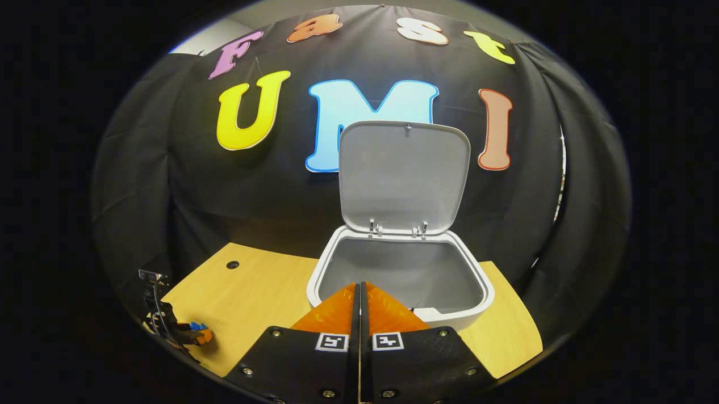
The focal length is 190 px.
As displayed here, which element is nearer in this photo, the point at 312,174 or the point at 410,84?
the point at 410,84

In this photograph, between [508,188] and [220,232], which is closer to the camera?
[508,188]

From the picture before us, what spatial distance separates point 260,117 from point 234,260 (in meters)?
0.610

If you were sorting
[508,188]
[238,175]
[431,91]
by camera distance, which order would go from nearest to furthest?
[431,91]
[508,188]
[238,175]

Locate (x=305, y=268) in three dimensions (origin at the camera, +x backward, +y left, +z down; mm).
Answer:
(-594, 189, 257)

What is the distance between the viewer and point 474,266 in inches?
7.48

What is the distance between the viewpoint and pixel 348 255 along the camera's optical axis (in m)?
0.313

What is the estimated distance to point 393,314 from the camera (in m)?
0.089

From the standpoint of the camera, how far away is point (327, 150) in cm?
45.5

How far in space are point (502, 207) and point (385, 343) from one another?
0.658m

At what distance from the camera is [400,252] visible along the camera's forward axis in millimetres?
309

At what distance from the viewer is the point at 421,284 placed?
1.114 ft

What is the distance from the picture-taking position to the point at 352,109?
16.13 inches

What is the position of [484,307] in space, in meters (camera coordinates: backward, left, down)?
(-0.127, -0.130, 0.116)

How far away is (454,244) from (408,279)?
14.4cm

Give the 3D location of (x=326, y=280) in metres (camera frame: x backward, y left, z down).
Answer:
(-0.197, 0.038, 0.103)

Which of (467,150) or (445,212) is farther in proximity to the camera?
(445,212)

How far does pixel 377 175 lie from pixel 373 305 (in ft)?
0.627

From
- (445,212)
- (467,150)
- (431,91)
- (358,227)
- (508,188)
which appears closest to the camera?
(467,150)

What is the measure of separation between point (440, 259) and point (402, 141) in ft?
0.762

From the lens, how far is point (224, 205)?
1.973 feet

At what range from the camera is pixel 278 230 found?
0.609 meters

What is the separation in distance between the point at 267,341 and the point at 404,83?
54.5 centimetres
